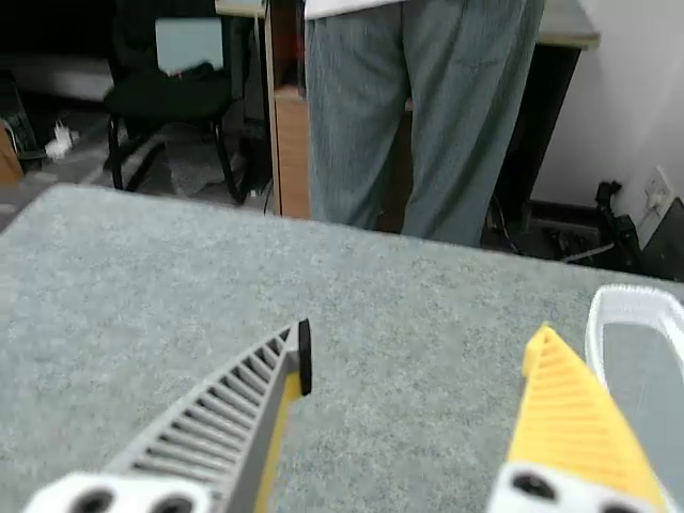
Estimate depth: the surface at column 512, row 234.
About 169.3 centimeters
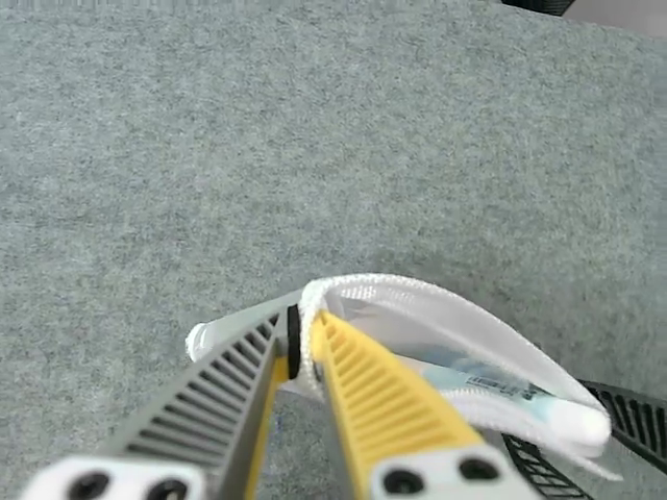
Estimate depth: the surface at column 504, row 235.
About 39.9 centimeters
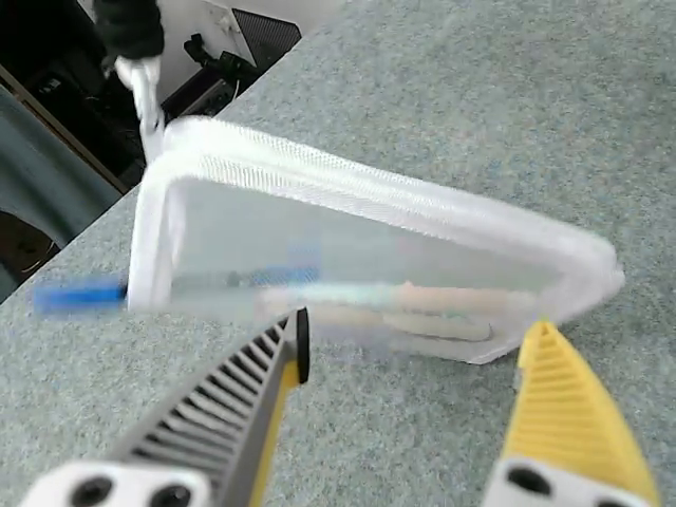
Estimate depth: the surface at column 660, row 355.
About 27.9 centimeters
